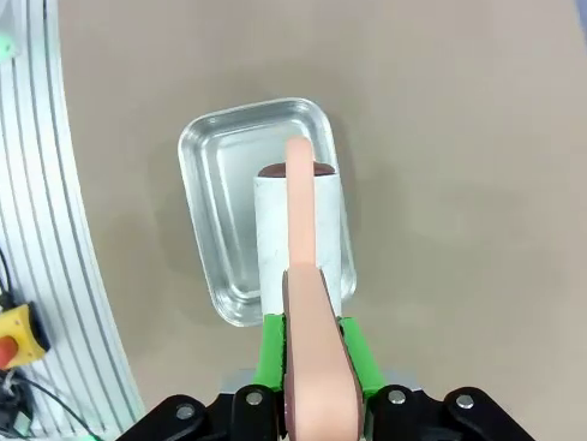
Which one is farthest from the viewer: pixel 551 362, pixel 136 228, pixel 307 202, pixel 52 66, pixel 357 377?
pixel 52 66

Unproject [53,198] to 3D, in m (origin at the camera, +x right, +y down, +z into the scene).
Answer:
(-0.335, -0.033, 0.544)

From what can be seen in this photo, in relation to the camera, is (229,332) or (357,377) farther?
(229,332)

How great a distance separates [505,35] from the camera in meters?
0.411

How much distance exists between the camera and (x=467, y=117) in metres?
0.418

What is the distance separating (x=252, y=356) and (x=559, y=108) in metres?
0.439

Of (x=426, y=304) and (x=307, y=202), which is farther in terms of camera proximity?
(x=426, y=304)

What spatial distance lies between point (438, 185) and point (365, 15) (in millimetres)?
189

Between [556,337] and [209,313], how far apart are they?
41.1 centimetres

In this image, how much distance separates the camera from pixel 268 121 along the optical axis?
395 mm

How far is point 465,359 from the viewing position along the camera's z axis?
0.448 m

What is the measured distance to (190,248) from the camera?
415 mm

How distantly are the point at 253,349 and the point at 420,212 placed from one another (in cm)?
21.9

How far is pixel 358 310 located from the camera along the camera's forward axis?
43.3 centimetres

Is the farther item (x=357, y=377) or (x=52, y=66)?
(x=52, y=66)

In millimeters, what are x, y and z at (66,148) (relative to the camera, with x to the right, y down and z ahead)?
(-311, -100, 536)

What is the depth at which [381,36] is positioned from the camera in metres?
0.405

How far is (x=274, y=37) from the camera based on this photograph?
1.312 ft

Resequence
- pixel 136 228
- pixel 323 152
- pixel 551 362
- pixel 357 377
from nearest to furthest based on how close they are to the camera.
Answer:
pixel 357 377
pixel 323 152
pixel 136 228
pixel 551 362

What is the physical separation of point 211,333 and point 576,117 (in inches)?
18.77

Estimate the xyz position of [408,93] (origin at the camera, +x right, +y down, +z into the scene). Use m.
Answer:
(0.114, -0.128, 0.413)

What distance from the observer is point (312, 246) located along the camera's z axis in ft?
0.582

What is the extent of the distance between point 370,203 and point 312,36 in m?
0.175
